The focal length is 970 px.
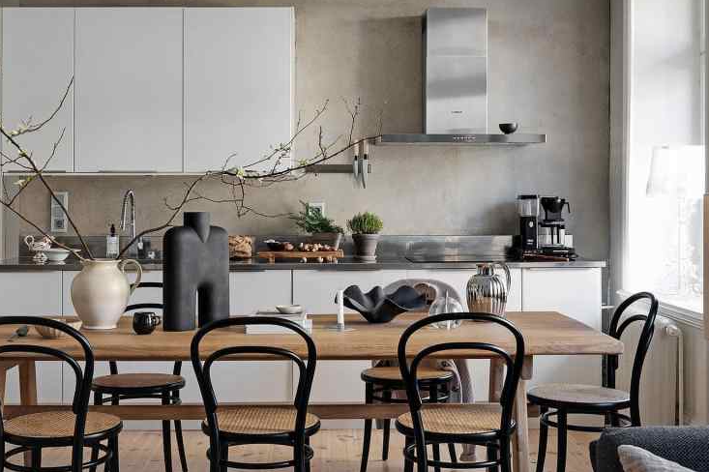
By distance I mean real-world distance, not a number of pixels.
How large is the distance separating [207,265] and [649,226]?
2960 mm

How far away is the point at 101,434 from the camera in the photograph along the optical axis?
10.7 feet

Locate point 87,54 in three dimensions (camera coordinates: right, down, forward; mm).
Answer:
(-1513, -1028, 5470)

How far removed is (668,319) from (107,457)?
2.86 m

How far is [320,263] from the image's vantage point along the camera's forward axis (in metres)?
5.30

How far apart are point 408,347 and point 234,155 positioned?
257cm

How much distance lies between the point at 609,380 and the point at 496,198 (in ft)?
6.67

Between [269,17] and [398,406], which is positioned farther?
[269,17]

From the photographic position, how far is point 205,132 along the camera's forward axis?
217 inches

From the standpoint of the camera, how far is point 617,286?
571cm

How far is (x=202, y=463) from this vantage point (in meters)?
4.63

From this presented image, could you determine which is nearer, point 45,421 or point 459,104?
point 45,421

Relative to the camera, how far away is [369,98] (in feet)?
19.2

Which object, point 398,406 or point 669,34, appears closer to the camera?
point 398,406

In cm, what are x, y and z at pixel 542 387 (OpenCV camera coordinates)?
(75, 61, 393)

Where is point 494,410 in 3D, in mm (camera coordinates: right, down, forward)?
(497, 618, 3471)

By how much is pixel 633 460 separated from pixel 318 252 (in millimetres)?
3618

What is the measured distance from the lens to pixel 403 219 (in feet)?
19.3

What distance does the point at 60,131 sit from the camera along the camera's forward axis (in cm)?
548

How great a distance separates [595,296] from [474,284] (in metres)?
1.94

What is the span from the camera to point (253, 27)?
5.47 metres
